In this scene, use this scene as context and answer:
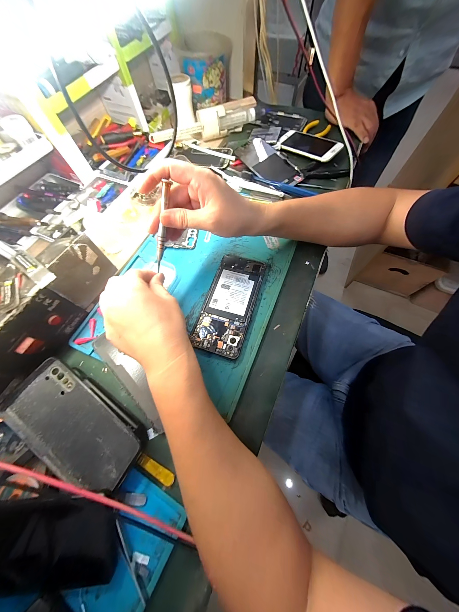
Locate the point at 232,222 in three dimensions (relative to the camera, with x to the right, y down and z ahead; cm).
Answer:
(0.3, -10.3, 24.2)

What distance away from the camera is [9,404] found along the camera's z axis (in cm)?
22.6

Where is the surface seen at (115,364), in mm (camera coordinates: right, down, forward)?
(-150, 78, 262)

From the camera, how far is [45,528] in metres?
0.26

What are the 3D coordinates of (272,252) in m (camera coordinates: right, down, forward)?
(0.073, -0.091, 0.332)

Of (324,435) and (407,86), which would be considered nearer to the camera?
(324,435)

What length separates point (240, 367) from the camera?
258 mm

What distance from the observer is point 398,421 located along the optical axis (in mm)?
236

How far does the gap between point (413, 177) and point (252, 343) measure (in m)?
0.81

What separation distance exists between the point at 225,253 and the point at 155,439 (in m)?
0.28

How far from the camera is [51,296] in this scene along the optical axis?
238 mm

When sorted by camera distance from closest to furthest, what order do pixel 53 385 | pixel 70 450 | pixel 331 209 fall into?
1. pixel 70 450
2. pixel 53 385
3. pixel 331 209

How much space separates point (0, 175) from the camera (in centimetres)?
31.2

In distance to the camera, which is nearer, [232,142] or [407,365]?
[407,365]

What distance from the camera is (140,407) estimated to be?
0.24m

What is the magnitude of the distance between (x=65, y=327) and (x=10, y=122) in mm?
341

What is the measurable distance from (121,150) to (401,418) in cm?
67.7

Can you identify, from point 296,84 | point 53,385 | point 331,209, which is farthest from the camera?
point 296,84

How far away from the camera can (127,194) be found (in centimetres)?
40.7

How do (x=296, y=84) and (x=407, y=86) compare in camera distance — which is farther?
(x=296, y=84)

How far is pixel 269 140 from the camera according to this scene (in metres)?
0.44

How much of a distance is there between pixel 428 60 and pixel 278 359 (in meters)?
0.81
